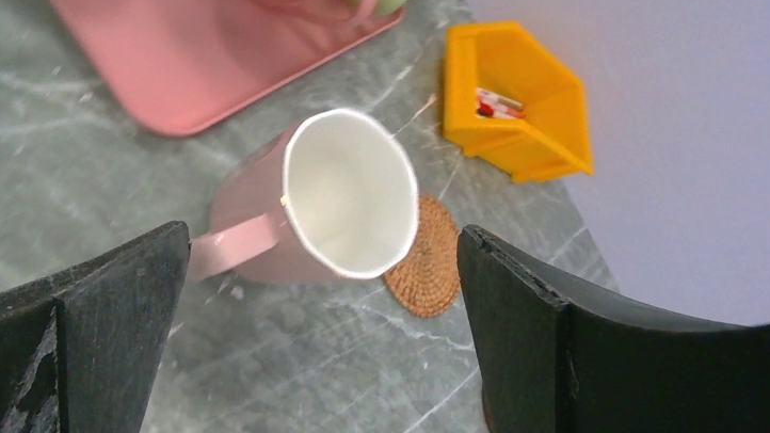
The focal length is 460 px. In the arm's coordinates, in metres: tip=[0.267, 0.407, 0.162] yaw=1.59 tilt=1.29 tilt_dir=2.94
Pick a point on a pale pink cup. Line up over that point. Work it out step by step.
Pale pink cup: pixel (314, 206)
Spot straight below the gripper: (246, 256)
Error right in the image: about 0.069 m
Error up in the image: about 0.046 m
Image right, in the arm's axes = (cos(yaw), sin(yaw)) = (cos(1.59), sin(1.59)) = (-0.019, 1.000)
Image up, in the arm's axes = (-sin(yaw), cos(yaw)) = (-1.000, -0.019)
Move = error right * image right + error up * image up = 0.069 * (-0.019, 1.000) + 0.046 * (-1.000, -0.019) = (-0.047, 0.068) m
Target = tip + move = (0.267, 0.407) + (-0.047, 0.068) = (0.220, 0.475) m
Distance to move = sqrt((-0.047)^2 + 0.068^2) = 0.083 m
Lined up before the move (within 0.02 m)? 0.083 >= 0.02, so no
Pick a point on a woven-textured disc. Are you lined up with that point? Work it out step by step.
Woven-textured disc: pixel (420, 278)
Spot straight below the gripper: (246, 256)
Error right in the image: about 0.205 m
Error up in the image: about 0.017 m (measured parallel to the ground, though from here the point appears below the landing spot)
Image right, in the arm's axes = (cos(yaw), sin(yaw)) = (cos(1.59), sin(1.59)) = (-0.019, 1.000)
Image up, in the arm's axes = (-sin(yaw), cos(yaw)) = (-1.000, -0.019)
Move = error right * image right + error up * image up = 0.205 * (-0.019, 1.000) + 0.017 * (-1.000, -0.019) = (-0.021, 0.205) m
Target = tip + move = (0.267, 0.407) + (-0.021, 0.205) = (0.246, 0.612) m
Distance to move = sqrt((-0.021)^2 + 0.205^2) = 0.206 m
Lined up (within 0.02 m)? 0.206 >= 0.02, so no
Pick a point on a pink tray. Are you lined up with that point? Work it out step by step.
Pink tray: pixel (191, 51)
Spot straight below the gripper: (246, 256)
Error right in the image: about -0.007 m
Error up in the image: about 0.147 m
Image right, in the arm's axes = (cos(yaw), sin(yaw)) = (cos(1.59), sin(1.59)) = (-0.019, 1.000)
Image up, in the arm's axes = (-sin(yaw), cos(yaw)) = (-1.000, -0.019)
Move = error right * image right + error up * image up = -0.007 * (-0.019, 1.000) + 0.147 * (-1.000, -0.019) = (-0.147, -0.010) m
Target = tip + move = (0.267, 0.407) + (-0.147, -0.010) = (0.120, 0.397) m
Distance to move = sqrt((-0.147)^2 + (-0.010)^2) = 0.147 m
Lined up (within 0.02 m)? 0.147 >= 0.02, so no
